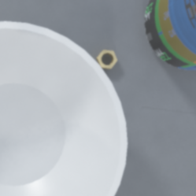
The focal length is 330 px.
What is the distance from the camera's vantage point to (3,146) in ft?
0.587

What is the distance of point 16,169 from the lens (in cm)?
18.0

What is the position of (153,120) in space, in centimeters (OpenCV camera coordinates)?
(3.1, 1.3, 19.6)

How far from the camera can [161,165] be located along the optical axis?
7.75 inches

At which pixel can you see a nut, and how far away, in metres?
(111, 55), 0.189 metres

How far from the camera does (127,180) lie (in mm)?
194

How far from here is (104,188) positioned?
0.157 m

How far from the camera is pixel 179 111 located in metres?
0.198

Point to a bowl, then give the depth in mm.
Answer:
(6, 139), 179 mm

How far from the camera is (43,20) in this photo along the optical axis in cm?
18.7

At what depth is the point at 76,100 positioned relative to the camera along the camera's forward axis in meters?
0.176
